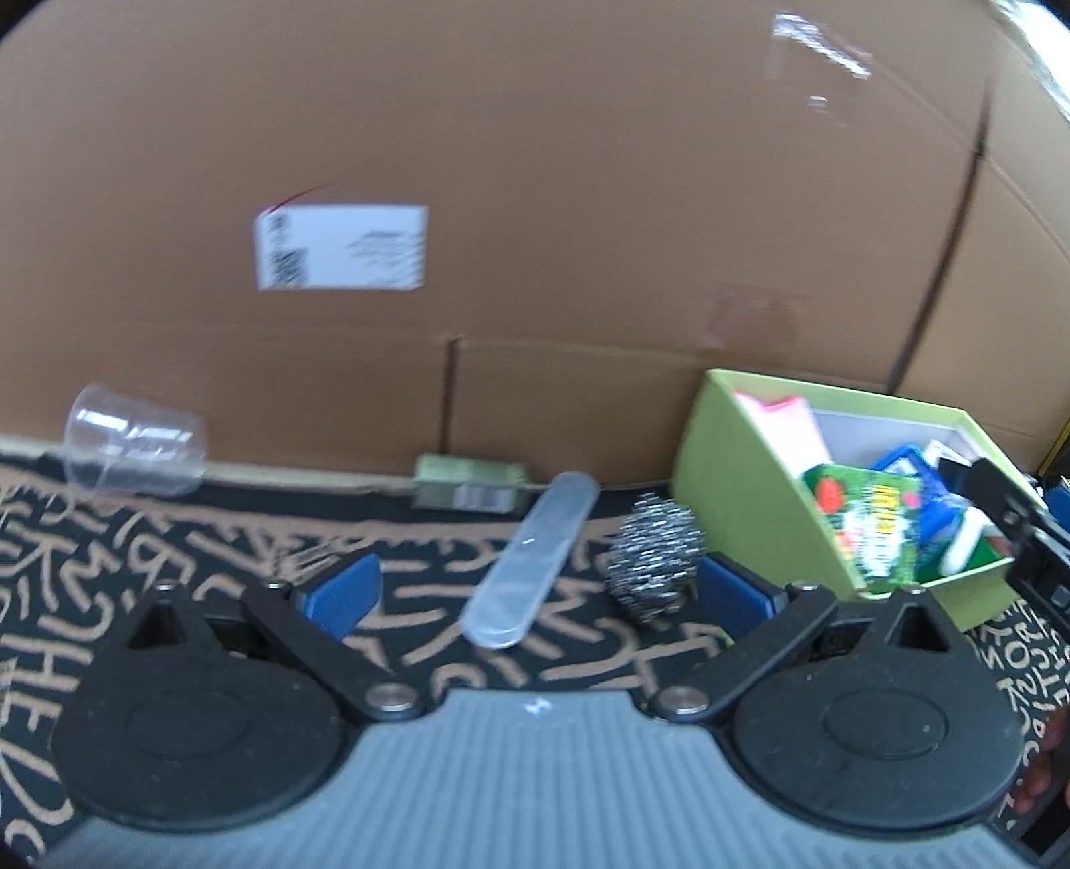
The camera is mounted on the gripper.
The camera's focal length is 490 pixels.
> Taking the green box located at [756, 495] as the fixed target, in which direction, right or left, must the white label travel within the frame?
right
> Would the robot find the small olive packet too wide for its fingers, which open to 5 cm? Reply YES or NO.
NO
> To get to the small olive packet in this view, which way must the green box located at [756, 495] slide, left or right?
left
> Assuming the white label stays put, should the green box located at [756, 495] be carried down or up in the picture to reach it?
up
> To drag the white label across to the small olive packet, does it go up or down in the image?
down
